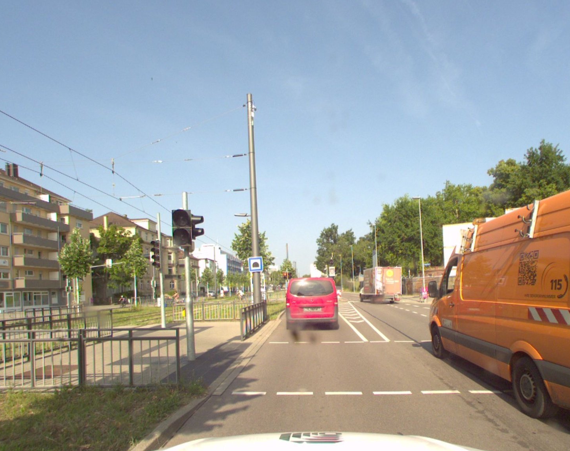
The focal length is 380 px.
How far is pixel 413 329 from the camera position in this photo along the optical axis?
40.9 feet

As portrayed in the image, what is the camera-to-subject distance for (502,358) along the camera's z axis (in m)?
4.71

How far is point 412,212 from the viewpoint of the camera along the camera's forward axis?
6712cm

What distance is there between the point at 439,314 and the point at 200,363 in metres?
4.97

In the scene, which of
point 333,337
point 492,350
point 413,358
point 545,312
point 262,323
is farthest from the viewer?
point 262,323

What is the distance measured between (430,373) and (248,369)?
3277 mm

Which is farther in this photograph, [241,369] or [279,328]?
[279,328]

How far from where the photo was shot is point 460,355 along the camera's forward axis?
6.36m

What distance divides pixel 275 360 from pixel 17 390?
14.4 ft

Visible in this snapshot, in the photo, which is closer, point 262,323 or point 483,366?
point 483,366

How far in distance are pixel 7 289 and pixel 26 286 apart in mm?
1924

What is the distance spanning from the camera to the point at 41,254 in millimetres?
55144

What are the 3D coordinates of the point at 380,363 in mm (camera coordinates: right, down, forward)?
(1900, 2669, 7115)

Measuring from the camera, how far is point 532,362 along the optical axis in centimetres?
403

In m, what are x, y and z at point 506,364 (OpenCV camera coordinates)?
(2.91, 1.77, 4.61)

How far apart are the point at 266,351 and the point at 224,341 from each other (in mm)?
2200

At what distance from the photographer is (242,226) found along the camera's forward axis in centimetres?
2623

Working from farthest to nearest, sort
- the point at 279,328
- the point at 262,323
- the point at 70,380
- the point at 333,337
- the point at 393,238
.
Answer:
the point at 393,238 → the point at 262,323 → the point at 279,328 → the point at 333,337 → the point at 70,380

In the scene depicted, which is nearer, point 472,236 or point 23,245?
point 472,236

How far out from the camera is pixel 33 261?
51.2m

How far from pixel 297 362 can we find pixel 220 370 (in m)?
1.58

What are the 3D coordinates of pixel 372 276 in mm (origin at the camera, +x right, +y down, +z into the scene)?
(7450, 4245, 31291)

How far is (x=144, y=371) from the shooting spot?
6823mm
